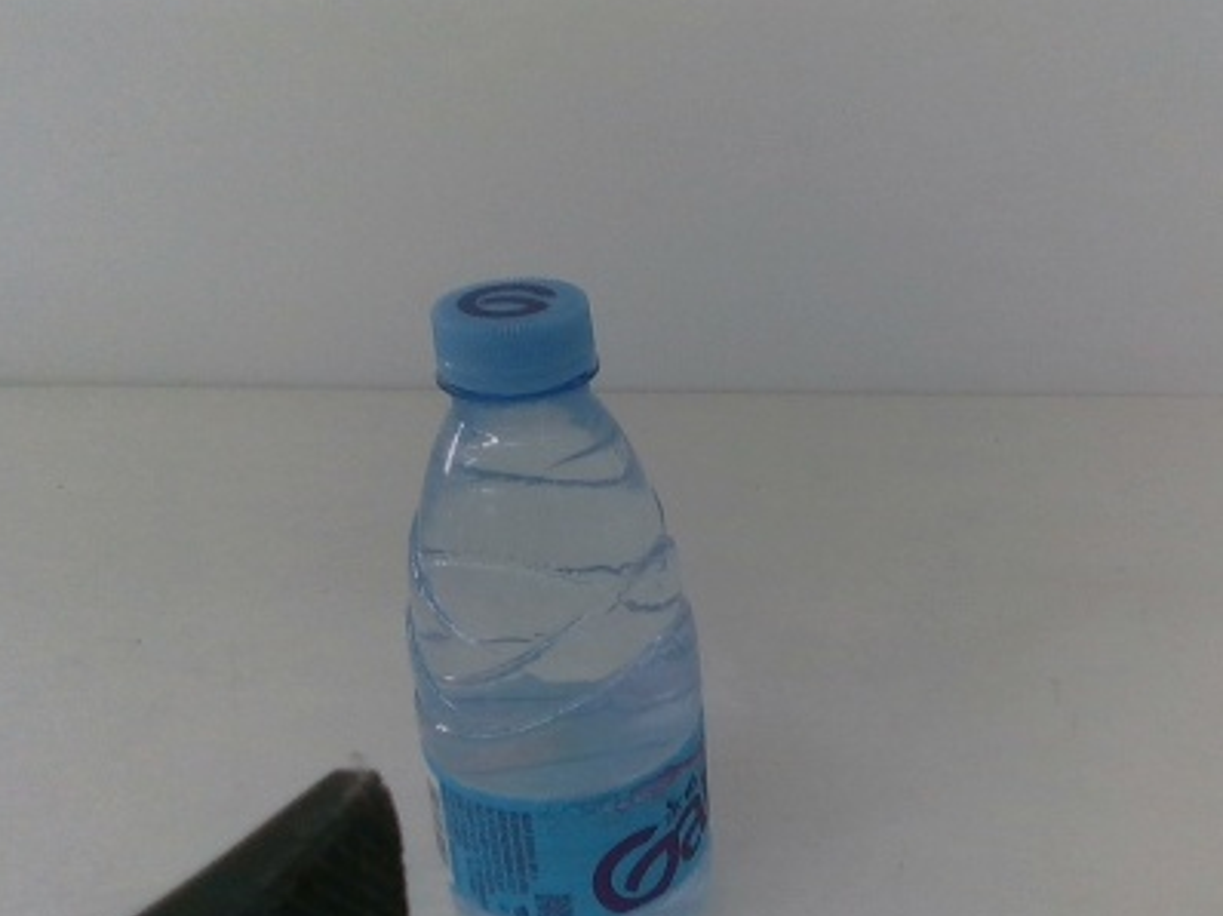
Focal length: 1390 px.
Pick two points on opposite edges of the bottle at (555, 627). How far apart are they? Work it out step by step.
Real span ~ 6.5 cm
Edge pixels: (411, 646), (688, 611)
Span in the image = sqrt((688 - 411)**2 + (646 - 611)**2) = 279 px
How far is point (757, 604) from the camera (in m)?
0.485
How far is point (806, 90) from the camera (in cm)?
58.3
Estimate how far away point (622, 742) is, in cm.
30.0
